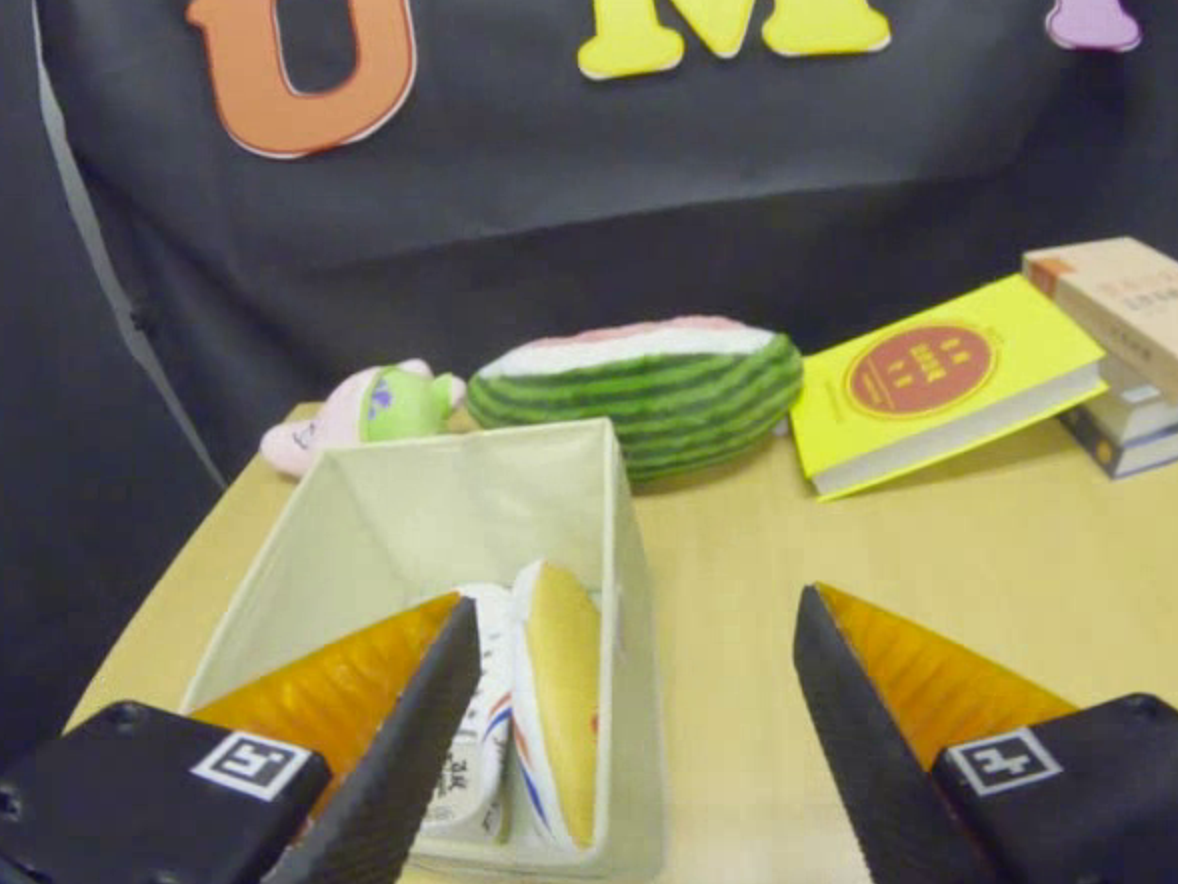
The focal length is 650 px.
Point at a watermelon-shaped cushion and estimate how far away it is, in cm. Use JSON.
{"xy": [687, 383], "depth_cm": 50.6}
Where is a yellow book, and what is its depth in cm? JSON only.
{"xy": [955, 377], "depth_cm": 49.3}
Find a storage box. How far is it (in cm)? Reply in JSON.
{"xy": [421, 517], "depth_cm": 39.7}
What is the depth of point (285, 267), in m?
0.76
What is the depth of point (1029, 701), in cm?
7.9
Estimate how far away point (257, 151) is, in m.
0.69
